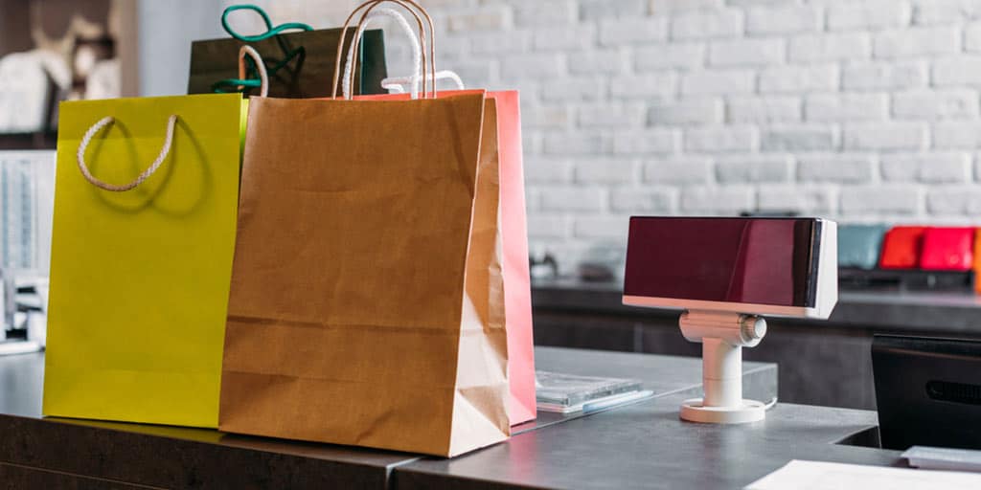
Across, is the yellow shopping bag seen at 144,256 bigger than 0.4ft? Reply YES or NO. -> YES
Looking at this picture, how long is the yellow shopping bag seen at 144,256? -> 1ft
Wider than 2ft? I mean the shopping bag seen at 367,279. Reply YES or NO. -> NO
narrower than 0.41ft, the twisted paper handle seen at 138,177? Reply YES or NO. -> YES
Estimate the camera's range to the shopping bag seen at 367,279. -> 5ft
